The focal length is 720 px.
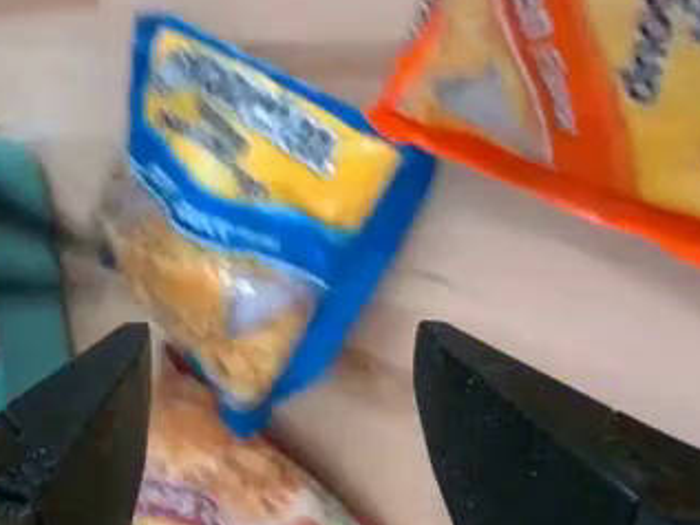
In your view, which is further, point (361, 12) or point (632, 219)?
point (361, 12)

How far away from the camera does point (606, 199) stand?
0.194 m

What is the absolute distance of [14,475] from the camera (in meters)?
0.059

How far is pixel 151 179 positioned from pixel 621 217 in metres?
0.171

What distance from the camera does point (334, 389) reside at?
0.280m

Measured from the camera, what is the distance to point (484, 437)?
0.285ft

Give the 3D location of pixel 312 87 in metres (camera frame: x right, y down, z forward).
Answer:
(-0.014, -0.064, 0.262)

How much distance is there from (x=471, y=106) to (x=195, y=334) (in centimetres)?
12.9

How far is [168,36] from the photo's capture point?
0.922 ft

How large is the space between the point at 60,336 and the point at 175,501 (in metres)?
0.147

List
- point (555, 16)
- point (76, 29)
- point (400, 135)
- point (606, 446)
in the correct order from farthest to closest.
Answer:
point (76, 29), point (400, 135), point (555, 16), point (606, 446)

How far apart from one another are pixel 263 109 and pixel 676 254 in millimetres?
133

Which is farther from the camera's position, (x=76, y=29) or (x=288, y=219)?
(x=76, y=29)

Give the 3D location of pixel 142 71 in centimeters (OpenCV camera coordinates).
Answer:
(-8.7, -8.0, 28.9)

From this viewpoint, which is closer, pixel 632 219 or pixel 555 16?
pixel 555 16

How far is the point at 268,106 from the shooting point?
9.69 inches

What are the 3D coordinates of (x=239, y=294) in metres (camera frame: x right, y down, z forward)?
(-0.040, 0.011, 0.252)

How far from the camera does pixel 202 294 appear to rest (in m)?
0.257

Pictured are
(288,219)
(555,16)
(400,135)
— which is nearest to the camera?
(555,16)

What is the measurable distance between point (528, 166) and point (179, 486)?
18.9cm

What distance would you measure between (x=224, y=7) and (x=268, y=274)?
0.376 ft

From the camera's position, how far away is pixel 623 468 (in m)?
0.068

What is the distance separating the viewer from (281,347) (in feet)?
0.829
